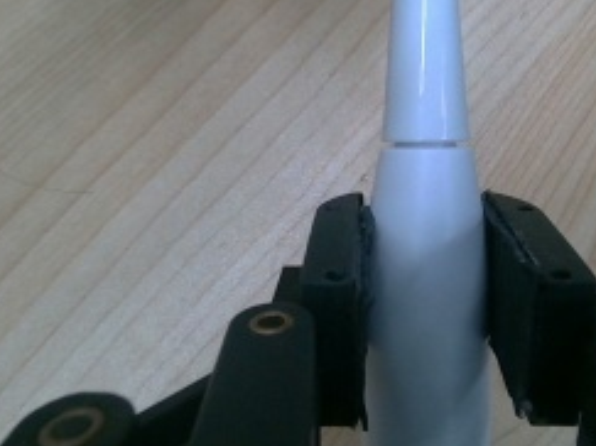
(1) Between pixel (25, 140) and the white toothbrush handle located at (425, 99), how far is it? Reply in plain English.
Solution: Somewhere around 120 mm.
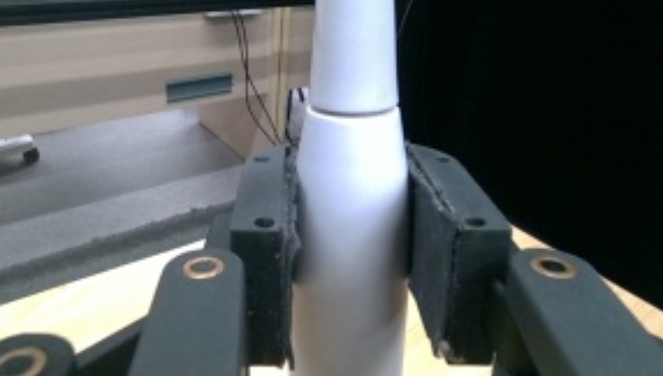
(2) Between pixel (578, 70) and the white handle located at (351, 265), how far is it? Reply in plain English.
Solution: Somewhere around 977 mm.
